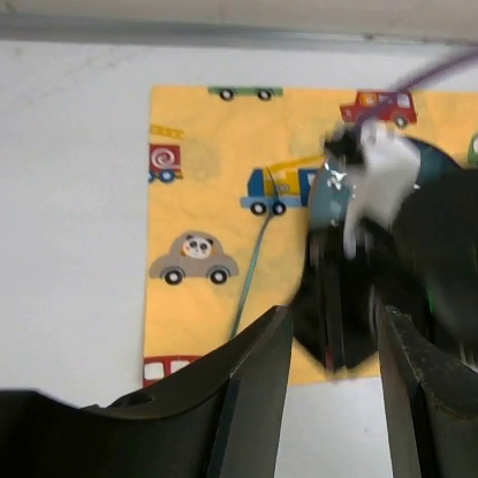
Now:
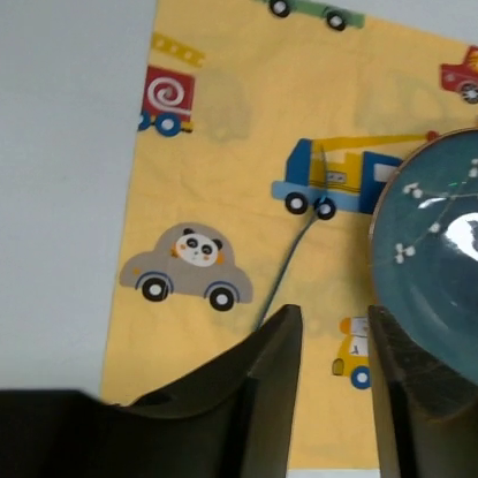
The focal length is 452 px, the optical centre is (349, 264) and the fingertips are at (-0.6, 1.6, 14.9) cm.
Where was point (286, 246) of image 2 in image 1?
[256, 236]
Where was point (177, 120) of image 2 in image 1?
[172, 172]
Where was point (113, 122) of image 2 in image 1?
[133, 181]
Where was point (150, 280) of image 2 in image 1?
[169, 272]
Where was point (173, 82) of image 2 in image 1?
[166, 151]
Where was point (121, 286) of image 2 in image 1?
[150, 278]
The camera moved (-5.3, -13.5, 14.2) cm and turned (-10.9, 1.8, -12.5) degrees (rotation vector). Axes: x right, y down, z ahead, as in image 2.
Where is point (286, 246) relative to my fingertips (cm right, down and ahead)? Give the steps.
Match in image 1: (256, 236)
Lens distortion: small
With the camera's turn undone = (256, 236) rotated by (10.9, -1.8, 12.5) degrees = (256, 126)
Parallax in y = 126 - 246 = -120 px
Pixels from centre = 126 - 264 = -138 px
Depth = (focal length * move down - pixels from centre * move ahead) / parallax = (452 * (-13.5) - (-138) * 14.2) / (-120) = (-6102 - (-1959.6)) / (-120) = -4142.4 / (-120) = 34.5 cm
Right of the camera = (x - centre x) * depth / focal length = (286 - 349) * 34.5 / 452 = -4.8 cm
Down from the camera = (y - centre y) * depth / focal length = (246 - 264) * 34.5 / 452 = -1.4 cm
Offset = (right, down, depth) - fingertips = (-4.8, -1.4, 34.5) - (-0.6, 1.6, 14.9) = (-4.2, -3.0, 19.6) cm
Would closing now pinch that exact spot? no
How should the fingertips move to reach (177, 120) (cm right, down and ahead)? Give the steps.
Match in image 1: (172, 172)
Lens distortion: small
With the camera's turn undone = (172, 172) rotated by (10.9, -1.8, 12.5) degrees = (179, 34)
Parallax in y = 34 - 120 = -86 px
Pixels from centre = 34 - 264 = -230 px
Depth = (focal length * move down - pixels from centre * move ahead) / parallax = (452 * (-13.5) - (-230) * 14.2) / (-86) = (-6102 - (-3266)) / (-86) = -2836 / (-86) = 33.0 cm
Right of the camera = (x - centre x) * depth / focal length = (177 - 349) * 33.0 / 452 = -12.6 cm
Down from the camera = (y - centre y) * depth / focal length = (120 - 264) * 33.0 / 452 = -10.5 cm
Offset = (right, down, depth) - fingertips = (-12.6, -10.5, 33.0) - (-0.6, 1.6, 14.9) = (-12.0, -12.1, 18.1) cm
Would closing now pinch that exact spot? no
